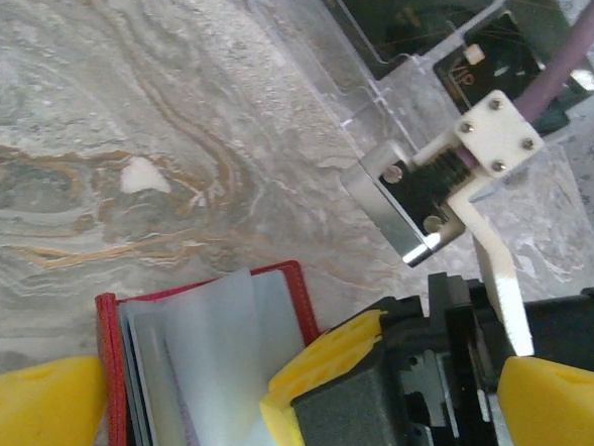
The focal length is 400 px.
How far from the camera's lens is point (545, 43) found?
0.839ft

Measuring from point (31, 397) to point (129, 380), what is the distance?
0.083m

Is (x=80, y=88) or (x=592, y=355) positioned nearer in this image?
(x=592, y=355)

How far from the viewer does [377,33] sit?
0.841 ft

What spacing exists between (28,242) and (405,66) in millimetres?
237

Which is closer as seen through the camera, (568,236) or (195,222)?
(195,222)

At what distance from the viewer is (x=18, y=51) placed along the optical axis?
6.41 inches

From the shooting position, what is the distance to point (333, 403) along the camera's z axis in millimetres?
128

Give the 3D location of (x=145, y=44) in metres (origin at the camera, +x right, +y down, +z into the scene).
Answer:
(-0.076, -0.090, 0.200)

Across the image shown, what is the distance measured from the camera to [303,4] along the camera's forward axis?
28.5 cm

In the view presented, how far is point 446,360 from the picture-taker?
119 mm

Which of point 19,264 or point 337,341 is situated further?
point 337,341

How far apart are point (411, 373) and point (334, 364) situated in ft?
0.110

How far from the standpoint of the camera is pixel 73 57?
0.176m

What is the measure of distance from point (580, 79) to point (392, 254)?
0.167 meters

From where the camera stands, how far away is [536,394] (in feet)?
0.260

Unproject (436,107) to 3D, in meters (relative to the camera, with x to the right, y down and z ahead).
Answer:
(0.101, -0.083, 0.287)

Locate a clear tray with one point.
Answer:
(312, 59)
